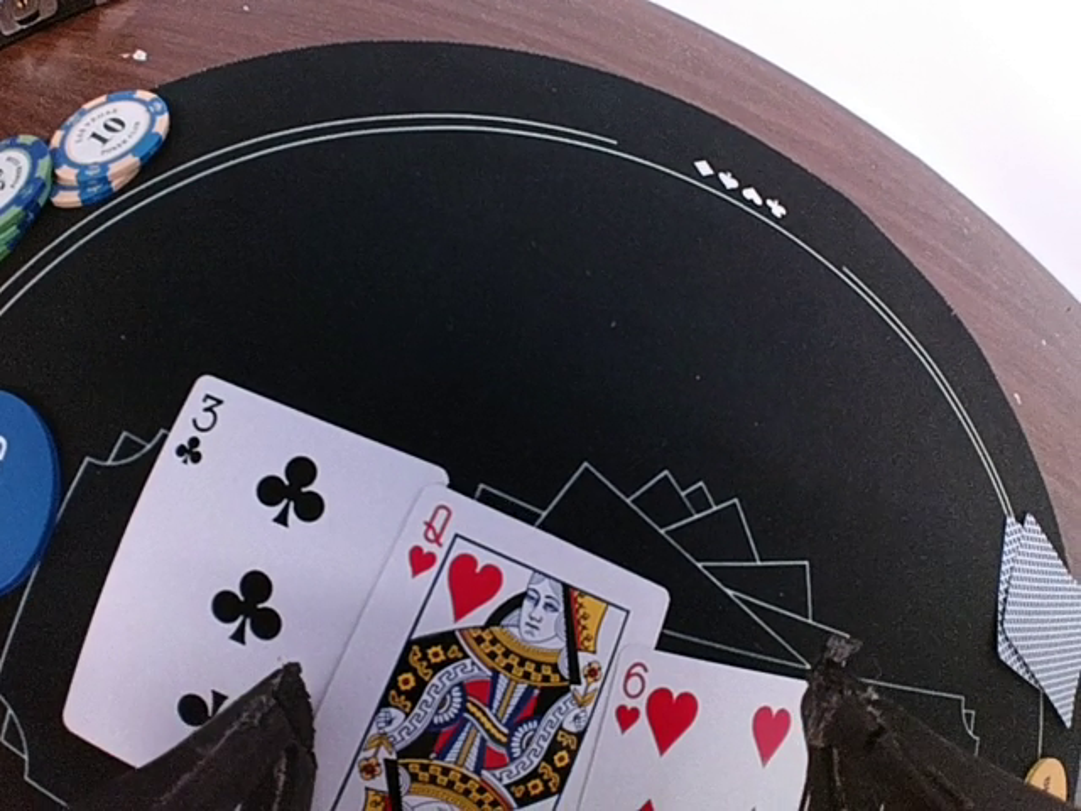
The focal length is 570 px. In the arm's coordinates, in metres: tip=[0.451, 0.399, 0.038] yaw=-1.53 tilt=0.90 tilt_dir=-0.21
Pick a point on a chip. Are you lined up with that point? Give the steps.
Chip: at (119, 130)
Where the gripper would land, going straight down: (532, 701)
Error right in the picture: about -0.130 m
Error up in the picture: about 0.134 m
Picture right, in the arm's axes = (cos(yaw), sin(yaw)) = (cos(-1.53), sin(-1.53)) = (0.041, -0.999)
Picture up, in the arm's axes = (-sin(yaw), cos(yaw)) = (0.999, 0.041)
Move = error right * picture right + error up * picture up = -0.130 * (0.041, -0.999) + 0.134 * (0.999, 0.041) = (0.129, 0.135) m
Goal = tip + move = (0.451, 0.399) + (0.129, 0.135) = (0.580, 0.534) m
Distance to move = sqrt(0.129^2 + 0.135^2) = 0.187 m
Lined up (within 0.02 m)? 0.187 >= 0.02, so no
